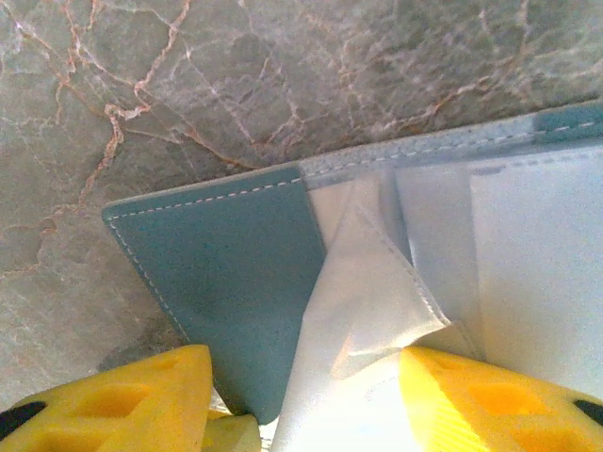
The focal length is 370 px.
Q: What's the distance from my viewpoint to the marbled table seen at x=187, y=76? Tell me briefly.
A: It's about 80 millimetres away.
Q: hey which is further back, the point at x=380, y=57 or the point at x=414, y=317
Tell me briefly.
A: The point at x=414, y=317 is more distant.
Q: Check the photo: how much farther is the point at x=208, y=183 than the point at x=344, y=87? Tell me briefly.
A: That's about 20 millimetres.
